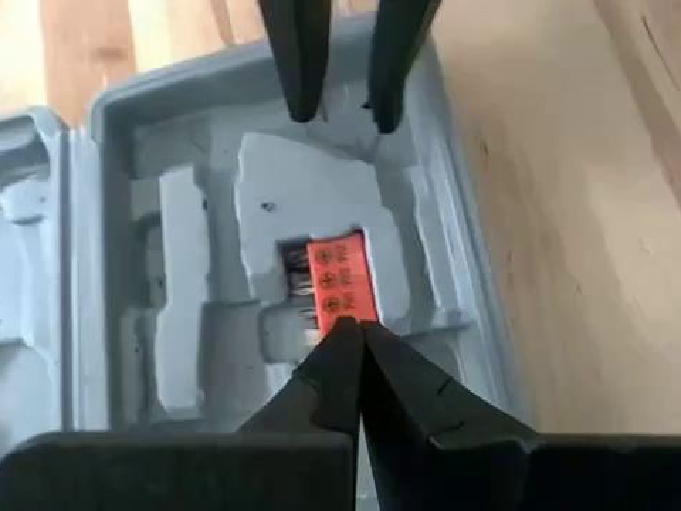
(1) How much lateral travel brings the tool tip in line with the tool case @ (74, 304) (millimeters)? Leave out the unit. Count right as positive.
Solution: -88
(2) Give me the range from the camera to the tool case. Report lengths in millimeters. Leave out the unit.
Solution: 149
